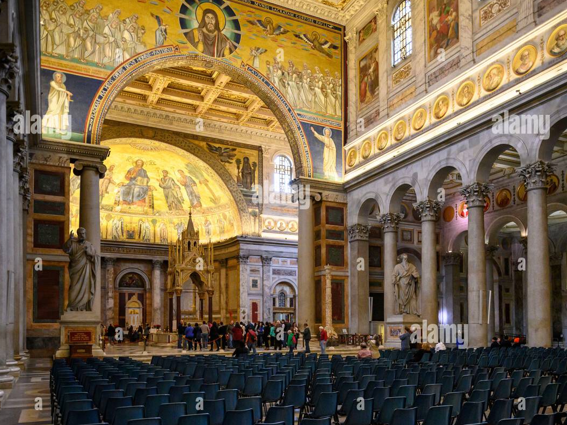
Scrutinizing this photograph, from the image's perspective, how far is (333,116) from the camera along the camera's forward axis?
1275 inches

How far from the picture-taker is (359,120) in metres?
31.5

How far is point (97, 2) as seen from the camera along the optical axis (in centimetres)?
2648

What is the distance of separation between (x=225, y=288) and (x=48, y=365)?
2341 centimetres

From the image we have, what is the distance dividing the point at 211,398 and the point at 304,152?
23969 mm

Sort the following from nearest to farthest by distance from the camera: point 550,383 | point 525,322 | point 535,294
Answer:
point 550,383 → point 535,294 → point 525,322

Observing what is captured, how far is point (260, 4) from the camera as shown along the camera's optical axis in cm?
3059

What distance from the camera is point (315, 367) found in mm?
13326

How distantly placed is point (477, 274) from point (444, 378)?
14646 millimetres

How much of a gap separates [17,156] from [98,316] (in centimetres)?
667

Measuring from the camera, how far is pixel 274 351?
85.8ft

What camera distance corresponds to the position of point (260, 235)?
41038mm

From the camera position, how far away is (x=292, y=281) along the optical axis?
43128 mm

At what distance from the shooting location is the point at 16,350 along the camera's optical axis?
18.4m

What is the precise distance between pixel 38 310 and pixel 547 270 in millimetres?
19402

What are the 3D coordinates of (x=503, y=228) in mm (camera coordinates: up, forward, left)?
(-1056, 37587, -14158)

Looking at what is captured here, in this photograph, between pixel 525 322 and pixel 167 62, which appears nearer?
pixel 167 62

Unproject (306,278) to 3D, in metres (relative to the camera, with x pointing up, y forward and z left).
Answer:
(-3.54, 31.06, -1.22)

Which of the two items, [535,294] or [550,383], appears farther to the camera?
[535,294]

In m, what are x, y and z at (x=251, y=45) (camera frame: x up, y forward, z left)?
(8.61, 30.12, 1.65)

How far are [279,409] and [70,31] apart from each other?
23.9 m

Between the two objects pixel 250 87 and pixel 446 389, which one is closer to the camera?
pixel 446 389

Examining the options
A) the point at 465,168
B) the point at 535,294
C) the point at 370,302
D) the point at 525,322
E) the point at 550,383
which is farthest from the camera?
the point at 525,322
